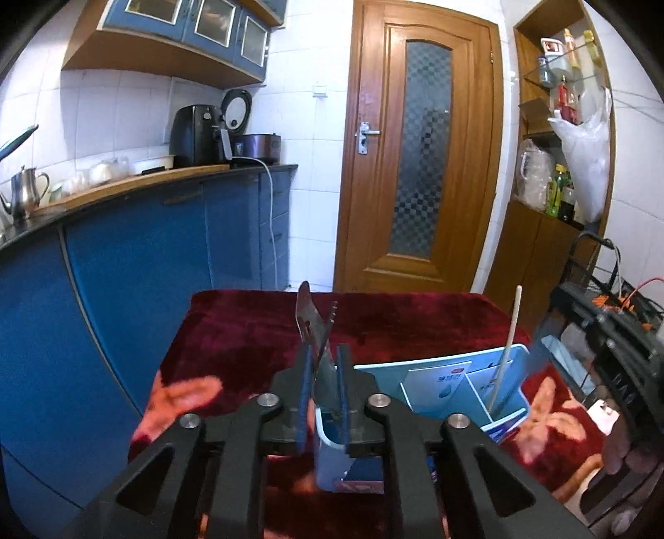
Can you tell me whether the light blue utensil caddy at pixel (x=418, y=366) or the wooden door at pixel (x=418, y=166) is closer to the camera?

light blue utensil caddy

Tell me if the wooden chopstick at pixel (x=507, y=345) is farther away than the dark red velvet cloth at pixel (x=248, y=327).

No.

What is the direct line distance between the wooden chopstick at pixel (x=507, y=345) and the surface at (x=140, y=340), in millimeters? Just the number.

732

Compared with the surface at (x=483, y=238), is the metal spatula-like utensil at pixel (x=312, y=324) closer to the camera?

Yes.

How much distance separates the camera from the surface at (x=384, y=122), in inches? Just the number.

44.0

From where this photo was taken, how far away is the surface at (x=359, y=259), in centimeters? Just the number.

149.1

